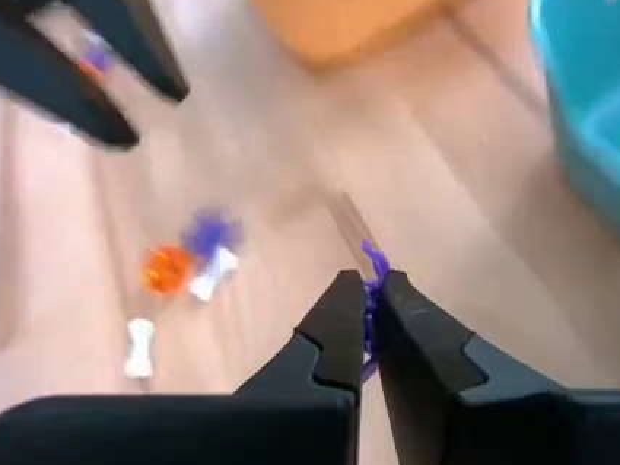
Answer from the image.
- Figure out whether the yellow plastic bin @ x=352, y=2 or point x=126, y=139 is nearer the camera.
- point x=126, y=139
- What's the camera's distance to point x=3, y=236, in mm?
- 287 mm
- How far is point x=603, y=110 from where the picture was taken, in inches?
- 7.3 in
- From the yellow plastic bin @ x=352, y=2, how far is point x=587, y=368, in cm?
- 17.8 cm
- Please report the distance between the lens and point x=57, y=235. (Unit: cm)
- 27.1 cm
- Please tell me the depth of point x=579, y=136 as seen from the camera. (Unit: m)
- 0.135 m
